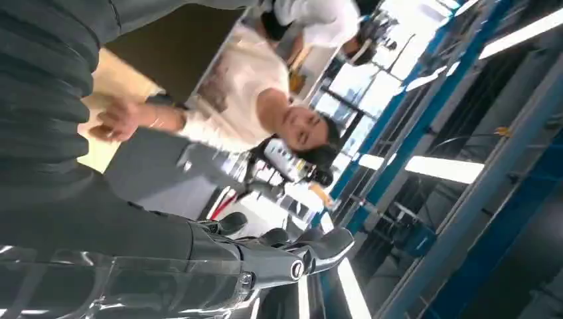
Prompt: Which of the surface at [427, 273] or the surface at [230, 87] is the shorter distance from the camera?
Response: The surface at [230, 87].

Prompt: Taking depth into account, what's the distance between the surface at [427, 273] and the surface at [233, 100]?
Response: 2059 millimeters.

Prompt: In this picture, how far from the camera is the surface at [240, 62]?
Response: 1041 millimeters.

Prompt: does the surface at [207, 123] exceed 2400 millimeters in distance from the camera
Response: No.

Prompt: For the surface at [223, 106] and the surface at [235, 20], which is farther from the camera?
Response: The surface at [223, 106].

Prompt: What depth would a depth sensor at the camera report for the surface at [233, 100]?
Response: 1040 millimeters.

